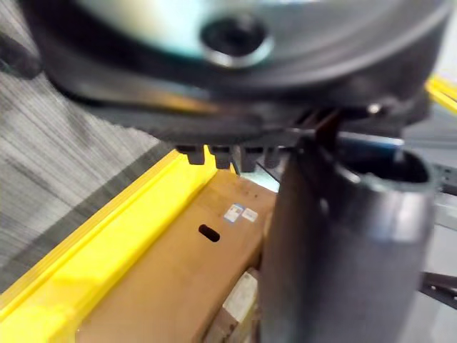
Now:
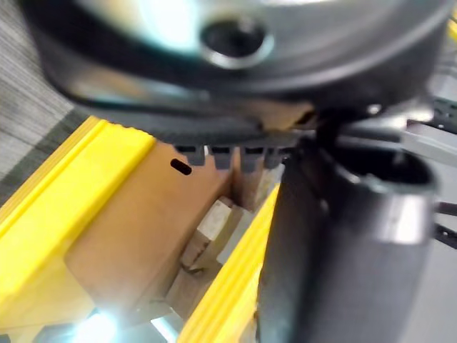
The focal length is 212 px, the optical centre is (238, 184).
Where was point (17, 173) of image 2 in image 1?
[51, 234]
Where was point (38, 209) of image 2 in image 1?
[64, 271]
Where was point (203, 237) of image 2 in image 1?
[229, 317]
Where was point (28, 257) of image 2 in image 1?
[39, 326]
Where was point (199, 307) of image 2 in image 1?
out of view
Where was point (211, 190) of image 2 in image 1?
[239, 260]
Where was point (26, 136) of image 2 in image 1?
[69, 198]
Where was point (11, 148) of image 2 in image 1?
[53, 209]
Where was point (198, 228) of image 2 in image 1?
[223, 305]
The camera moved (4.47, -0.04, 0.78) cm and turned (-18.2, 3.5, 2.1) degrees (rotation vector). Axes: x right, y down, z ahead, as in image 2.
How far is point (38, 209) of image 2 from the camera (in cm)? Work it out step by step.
Same point in image 1: (64, 271)
Lens distortion: small
Without the rotation = (64, 271) rotated by (18.2, -3.5, -2.1) degrees = (59, 208)
Disparity in x = 59 - 38 = 21 px
Pixels from centre = 59 - 238 = -179 px
Depth = (focal length * move right - pixels from centre * move ahead) / disparity = (212 * 4.47 - (-179) * 0.78) / 21 = (947.64 - (-139.62)) / 21 = 1087.26 / 21 = 51.8 cm
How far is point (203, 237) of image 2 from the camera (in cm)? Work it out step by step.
Same point in image 1: (229, 317)
Lens distortion: small
Without the rotation = (229, 317) rotated by (18.2, -3.5, -2.1) degrees = (221, 237)
Disparity in x = 221 - 203 = 18 px
Pixels from centre = 221 - 238 = -17 px
Depth = (focal length * move right - pixels from centre * move ahead) / disparity = (212 * 4.47 - (-17) * 0.78) / 18 = (947.64 - (-13.26)) / 18 = 960.9 / 18 = 53.4 cm
